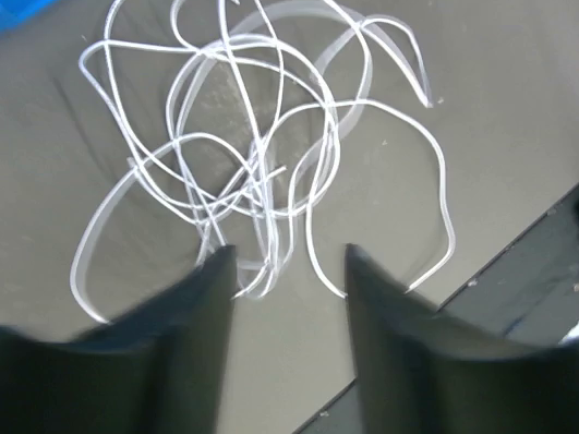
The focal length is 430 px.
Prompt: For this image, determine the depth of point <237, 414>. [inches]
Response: 10.1 inches

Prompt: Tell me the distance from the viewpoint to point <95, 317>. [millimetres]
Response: 212 millimetres

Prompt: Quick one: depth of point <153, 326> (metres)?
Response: 0.078 metres

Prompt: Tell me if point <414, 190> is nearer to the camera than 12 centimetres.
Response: no

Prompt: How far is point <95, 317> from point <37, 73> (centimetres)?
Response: 11.9 centimetres

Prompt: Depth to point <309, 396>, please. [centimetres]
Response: 27.7 centimetres

